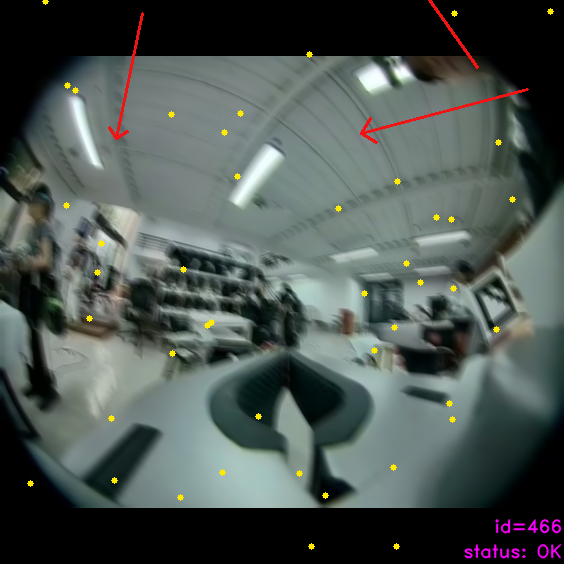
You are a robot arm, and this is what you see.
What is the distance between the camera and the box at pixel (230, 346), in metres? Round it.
Maybe 0.8 metres.
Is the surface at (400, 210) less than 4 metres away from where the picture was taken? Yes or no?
yes
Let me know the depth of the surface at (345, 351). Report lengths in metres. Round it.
It's roughly 3.0 metres from the lens.
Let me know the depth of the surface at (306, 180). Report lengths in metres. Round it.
It's roughly 1.8 metres from the lens.
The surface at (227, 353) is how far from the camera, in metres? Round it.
I'd estimate 0.7 metres.
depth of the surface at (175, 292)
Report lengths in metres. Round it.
Depth: 2.0 metres.
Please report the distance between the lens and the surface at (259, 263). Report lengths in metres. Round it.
That's 3.8 metres.
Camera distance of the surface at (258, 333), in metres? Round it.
It's about 1.8 metres away.
